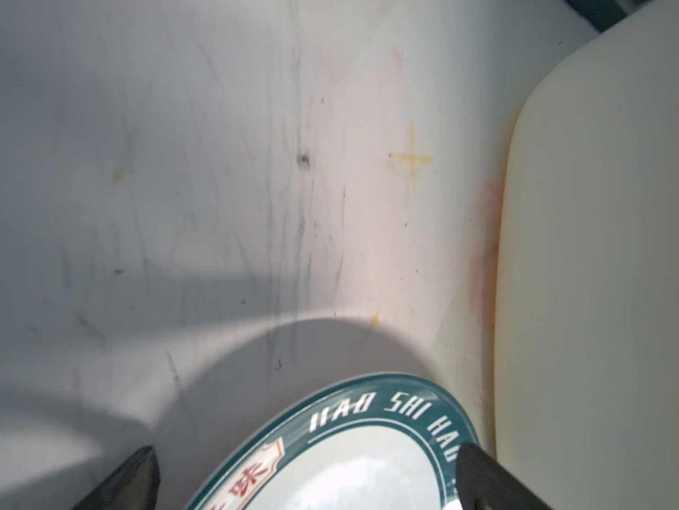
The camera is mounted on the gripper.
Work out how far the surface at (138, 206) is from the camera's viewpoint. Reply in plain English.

About 3.5 inches from the camera.

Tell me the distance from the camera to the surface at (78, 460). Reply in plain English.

3.0 inches, roughly.

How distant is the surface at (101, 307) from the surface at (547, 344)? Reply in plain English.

I get 7.3 inches.

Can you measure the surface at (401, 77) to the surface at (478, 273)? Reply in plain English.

Somewhere around 4.3 inches.

